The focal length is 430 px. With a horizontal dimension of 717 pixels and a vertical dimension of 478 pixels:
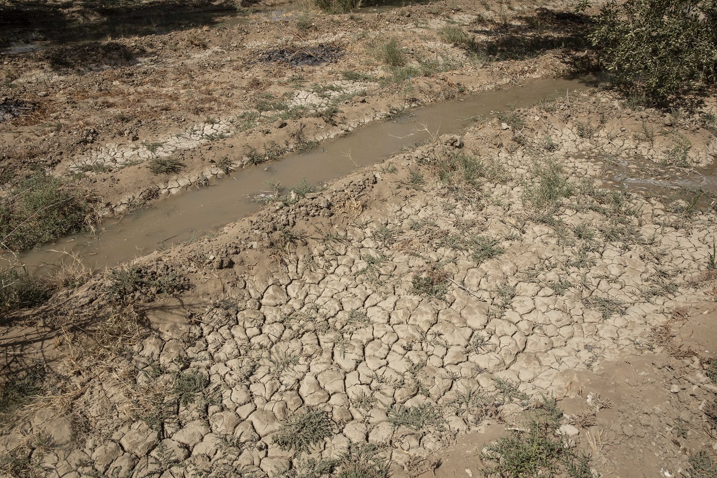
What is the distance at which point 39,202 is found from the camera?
6242 millimetres

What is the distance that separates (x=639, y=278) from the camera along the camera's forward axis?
497 cm

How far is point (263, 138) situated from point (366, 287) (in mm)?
4208

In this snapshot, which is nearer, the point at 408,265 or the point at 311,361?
the point at 311,361

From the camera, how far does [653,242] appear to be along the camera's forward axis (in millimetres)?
5414

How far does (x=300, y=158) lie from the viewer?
7.85 m

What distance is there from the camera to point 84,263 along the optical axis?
5824 mm

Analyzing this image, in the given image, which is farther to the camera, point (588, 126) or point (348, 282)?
point (588, 126)

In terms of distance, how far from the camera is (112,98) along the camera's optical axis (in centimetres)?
935

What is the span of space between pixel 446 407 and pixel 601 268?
268 centimetres

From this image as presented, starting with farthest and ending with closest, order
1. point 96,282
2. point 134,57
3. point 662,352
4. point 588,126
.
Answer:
point 134,57
point 588,126
point 96,282
point 662,352

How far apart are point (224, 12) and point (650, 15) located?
15124 mm

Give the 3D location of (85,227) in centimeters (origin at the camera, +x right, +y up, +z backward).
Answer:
(-398, 16, -629)

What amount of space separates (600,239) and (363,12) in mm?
13941

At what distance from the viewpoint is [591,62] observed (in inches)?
418

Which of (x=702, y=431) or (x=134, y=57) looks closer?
(x=702, y=431)

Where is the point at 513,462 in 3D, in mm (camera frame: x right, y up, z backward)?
(1206, -1741, -3363)

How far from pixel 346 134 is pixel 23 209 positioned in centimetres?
541

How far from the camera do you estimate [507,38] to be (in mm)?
12578

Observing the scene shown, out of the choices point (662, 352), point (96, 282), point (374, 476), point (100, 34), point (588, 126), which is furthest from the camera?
point (100, 34)

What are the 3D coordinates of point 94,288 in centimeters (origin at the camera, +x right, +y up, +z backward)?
(-286, -54, -468)

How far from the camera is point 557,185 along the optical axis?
6.36 meters

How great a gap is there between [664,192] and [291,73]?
825 centimetres
